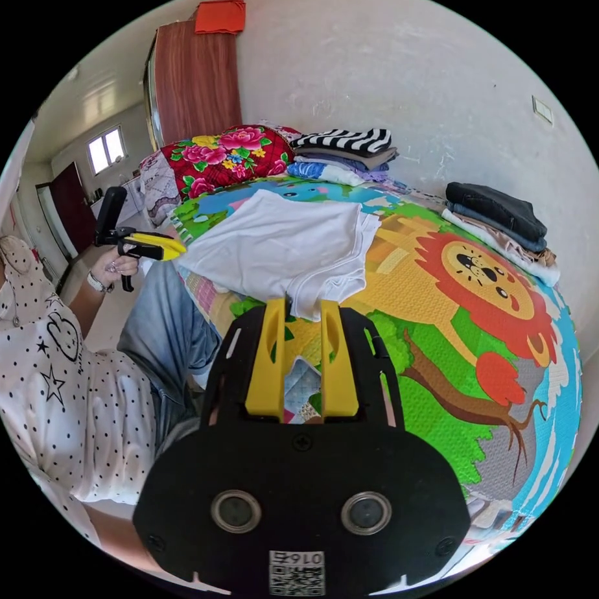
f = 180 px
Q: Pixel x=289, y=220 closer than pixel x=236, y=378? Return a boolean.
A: False
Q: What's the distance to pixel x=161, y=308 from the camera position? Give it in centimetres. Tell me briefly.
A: Seen from the camera, pixel x=161, y=308 lies at a depth of 53.5 cm.
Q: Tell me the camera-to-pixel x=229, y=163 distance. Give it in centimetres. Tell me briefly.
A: Seen from the camera, pixel x=229, y=163 lies at a depth of 89.1 cm.
